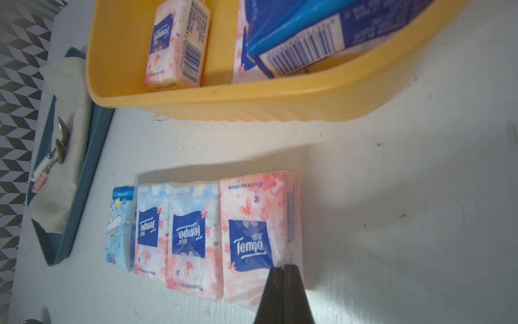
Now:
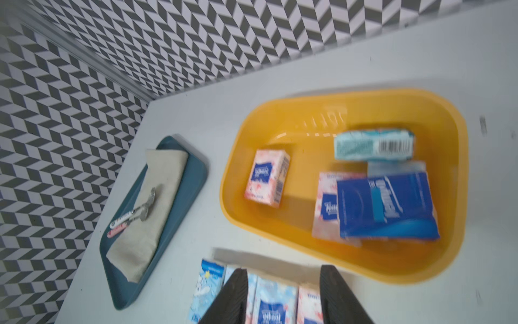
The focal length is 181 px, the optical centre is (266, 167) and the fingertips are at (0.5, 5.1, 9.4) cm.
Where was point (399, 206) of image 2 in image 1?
out of view
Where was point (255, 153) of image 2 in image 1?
[155, 14]
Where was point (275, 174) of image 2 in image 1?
[177, 29]
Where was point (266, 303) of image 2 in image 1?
[181, 216]
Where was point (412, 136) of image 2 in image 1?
out of view
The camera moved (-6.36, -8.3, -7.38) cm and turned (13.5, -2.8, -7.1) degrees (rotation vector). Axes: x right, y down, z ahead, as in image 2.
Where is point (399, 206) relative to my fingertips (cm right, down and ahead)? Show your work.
Same point in image 1: out of view, so can't triangulate
Depth ≈ 14.8 cm
Right of the camera ≈ 10.8 cm
Down from the camera ≈ 3.0 cm
Offset = (right, down, depth) - fingertips = (10.8, 3.0, 14.8) - (0.5, 5.1, 9.4) = (10.3, -2.1, 5.4) cm
Between the fingers? no
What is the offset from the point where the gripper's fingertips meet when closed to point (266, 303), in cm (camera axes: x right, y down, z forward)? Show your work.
Same point in image 1: (181, 216)
Lens distortion: small
Without the rotation = (181, 216) rotated by (-13.5, 2.8, 7.1) degrees = (176, 252)
Shift in x = 176 - 266 = -90 px
Pixels from centre = 176 - 266 = -90 px
Depth = (focal length * move right - pixels from centre * move ahead) / shift = (181 * (-6.36) - (-90) * (-7.38)) / (-90) = (-1151.16 - 664.2) / (-90) = -1815.36 / (-90) = 20.2 cm
Right of the camera ≈ -0.1 cm
Down from the camera ≈ 14.2 cm
Offset = (right, down, depth) - fingertips = (-0.1, 14.2, 20.2) - (0.5, 5.1, 9.4) = (-0.6, 9.1, 10.8) cm
Between the fingers? no
